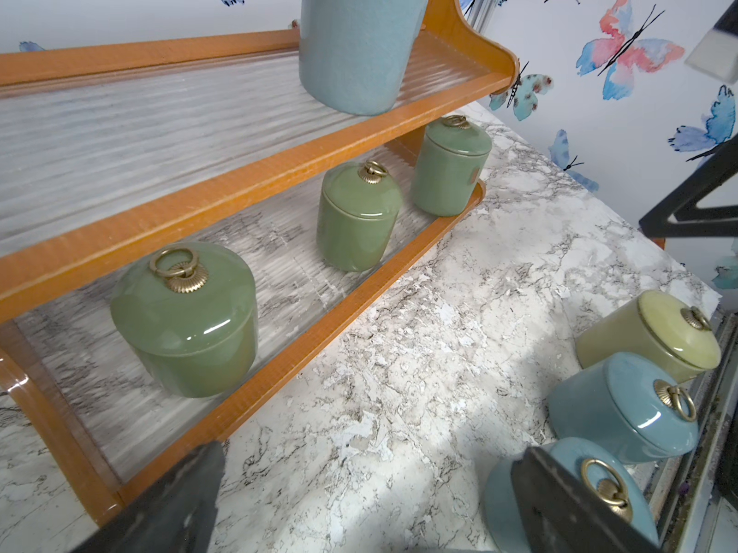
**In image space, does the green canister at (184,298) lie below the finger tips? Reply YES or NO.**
NO.

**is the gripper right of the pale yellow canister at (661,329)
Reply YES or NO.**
NO

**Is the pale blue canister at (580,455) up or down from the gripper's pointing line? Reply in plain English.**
For pointing at the pale blue canister at (580,455), the required vertical shift in the tool frame is down.

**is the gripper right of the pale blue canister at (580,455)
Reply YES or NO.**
NO

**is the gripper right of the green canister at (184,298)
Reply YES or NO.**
YES

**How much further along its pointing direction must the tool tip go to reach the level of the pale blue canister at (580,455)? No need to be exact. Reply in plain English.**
Ignoring sideways offset, the pale blue canister at (580,455) is ahead of the fingertips along the gripper's axis by 65 millimeters.

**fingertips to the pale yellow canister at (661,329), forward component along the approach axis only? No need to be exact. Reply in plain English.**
Ignoring sideways offset, the pale yellow canister at (661,329) is ahead of the fingertips along the gripper's axis by 169 millimeters.

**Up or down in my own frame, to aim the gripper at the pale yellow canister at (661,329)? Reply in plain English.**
To aim directly at the pale yellow canister at (661,329), the end effector must shift, in its own frame, down.

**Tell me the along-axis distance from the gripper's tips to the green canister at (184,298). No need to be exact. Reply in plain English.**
Moving straight along its axis, the tool tip reaches the level of the green canister at (184,298) after 83 millimeters.

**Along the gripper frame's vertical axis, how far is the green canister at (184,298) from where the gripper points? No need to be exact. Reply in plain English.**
Relative to where the jaws point in the wrist view, the green canister at (184,298) is 5 millimeters up.

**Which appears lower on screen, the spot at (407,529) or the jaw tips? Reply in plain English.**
In the picture, the spot at (407,529) appears lower than the jaw tips.

